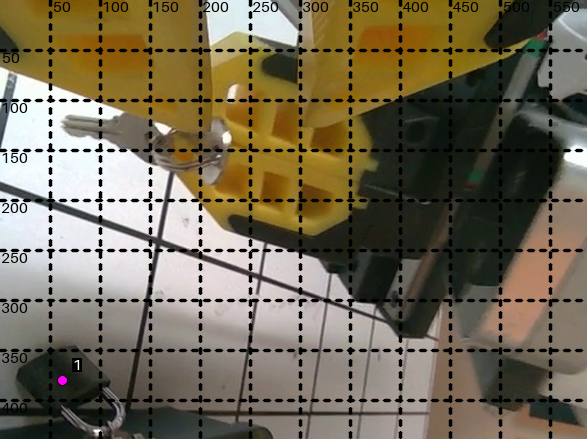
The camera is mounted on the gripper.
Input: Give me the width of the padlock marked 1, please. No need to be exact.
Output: That'd be about 0.03 meters.
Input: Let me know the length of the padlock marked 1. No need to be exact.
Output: Best guess, 0.05 meters.
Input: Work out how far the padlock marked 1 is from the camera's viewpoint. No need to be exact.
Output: Close to 0.23 meters.
